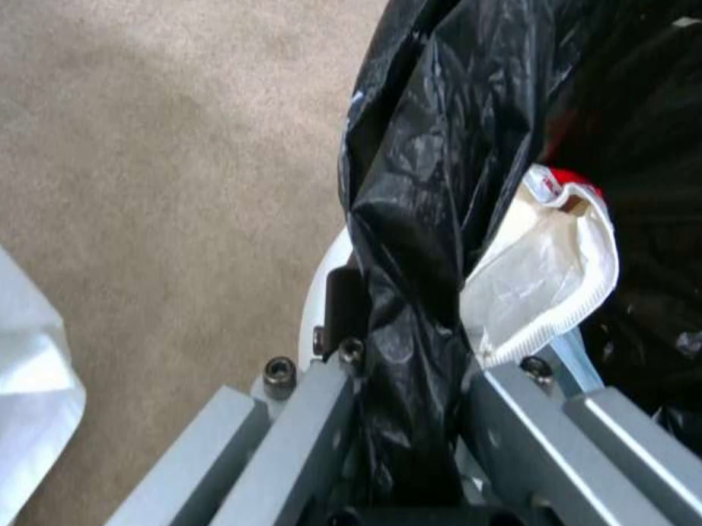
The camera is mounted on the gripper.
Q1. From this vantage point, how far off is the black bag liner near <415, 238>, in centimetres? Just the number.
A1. 8.9

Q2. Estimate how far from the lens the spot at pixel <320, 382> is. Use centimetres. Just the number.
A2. 8.8

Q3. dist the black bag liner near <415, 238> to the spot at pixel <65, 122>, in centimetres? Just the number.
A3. 69.9

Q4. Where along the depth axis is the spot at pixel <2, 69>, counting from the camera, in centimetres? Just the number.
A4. 59.0

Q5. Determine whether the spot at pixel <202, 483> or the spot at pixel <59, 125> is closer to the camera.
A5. spot at pixel <202, 483>

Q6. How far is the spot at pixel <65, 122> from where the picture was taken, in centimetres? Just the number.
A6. 58.0

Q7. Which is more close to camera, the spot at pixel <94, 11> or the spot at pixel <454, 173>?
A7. spot at pixel <454, 173>

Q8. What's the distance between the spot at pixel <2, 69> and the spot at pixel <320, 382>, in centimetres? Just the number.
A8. 79.3

